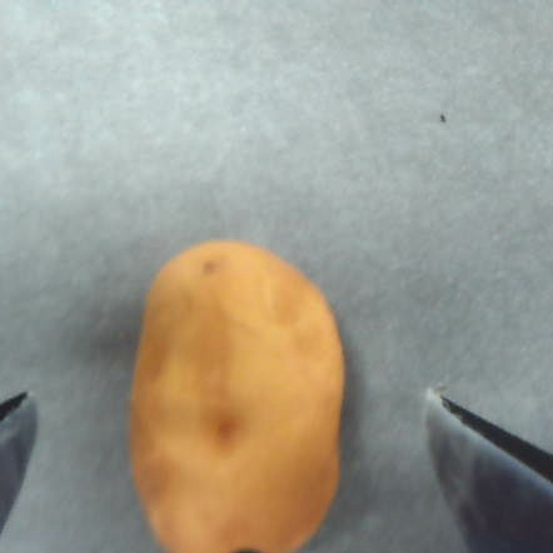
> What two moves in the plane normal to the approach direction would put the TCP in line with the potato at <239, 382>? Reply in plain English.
0 mm to the right and 4 mm up in the end effector's frame.
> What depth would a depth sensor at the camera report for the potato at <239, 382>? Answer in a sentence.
It's about 137 mm away.
